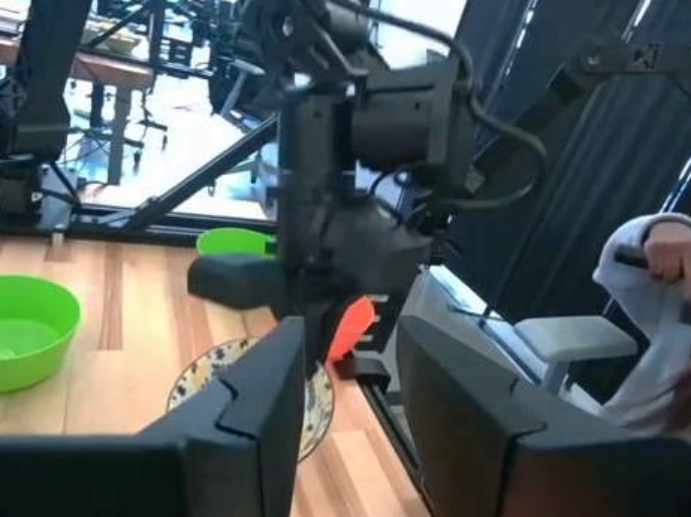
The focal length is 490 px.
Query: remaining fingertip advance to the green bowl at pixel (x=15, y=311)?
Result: 30.7 centimetres
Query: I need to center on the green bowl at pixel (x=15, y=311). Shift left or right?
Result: Left
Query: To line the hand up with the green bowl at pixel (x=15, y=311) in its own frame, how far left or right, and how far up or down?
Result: Left by 28.6 centimetres and down by 14.5 centimetres
